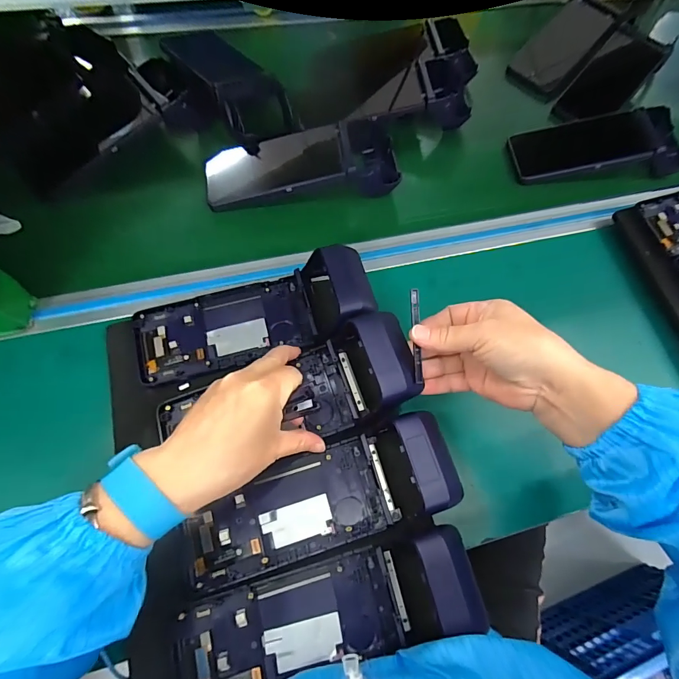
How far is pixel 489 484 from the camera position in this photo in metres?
0.363

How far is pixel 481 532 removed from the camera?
350 millimetres

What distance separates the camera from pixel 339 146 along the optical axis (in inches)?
18.41

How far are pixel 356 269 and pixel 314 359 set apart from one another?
9.4cm

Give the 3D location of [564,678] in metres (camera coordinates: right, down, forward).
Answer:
(0.115, 0.174, 0.168)

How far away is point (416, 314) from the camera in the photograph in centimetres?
29.6

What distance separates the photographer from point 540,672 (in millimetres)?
177

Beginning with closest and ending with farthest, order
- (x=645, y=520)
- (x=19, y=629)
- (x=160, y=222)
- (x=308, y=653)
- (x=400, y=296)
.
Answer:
(x=19, y=629) < (x=645, y=520) < (x=308, y=653) < (x=400, y=296) < (x=160, y=222)

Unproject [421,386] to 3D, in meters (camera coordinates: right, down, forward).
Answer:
(0.066, 0.039, 0.295)

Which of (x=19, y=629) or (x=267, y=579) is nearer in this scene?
(x=19, y=629)

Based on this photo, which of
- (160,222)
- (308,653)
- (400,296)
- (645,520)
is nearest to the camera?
(645,520)

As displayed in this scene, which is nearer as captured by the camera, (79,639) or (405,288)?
(79,639)

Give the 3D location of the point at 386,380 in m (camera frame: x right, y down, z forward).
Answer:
(0.038, 0.034, 0.291)

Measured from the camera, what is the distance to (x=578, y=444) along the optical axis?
0.772 feet

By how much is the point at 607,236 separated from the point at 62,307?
0.613m

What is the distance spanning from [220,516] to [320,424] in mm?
110

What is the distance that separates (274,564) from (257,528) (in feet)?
0.101

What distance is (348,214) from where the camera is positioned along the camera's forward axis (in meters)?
0.485

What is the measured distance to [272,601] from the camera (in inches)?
11.10

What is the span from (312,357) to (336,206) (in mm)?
215

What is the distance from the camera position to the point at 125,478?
24.6cm

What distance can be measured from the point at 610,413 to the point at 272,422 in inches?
8.70

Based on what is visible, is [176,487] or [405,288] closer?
[176,487]
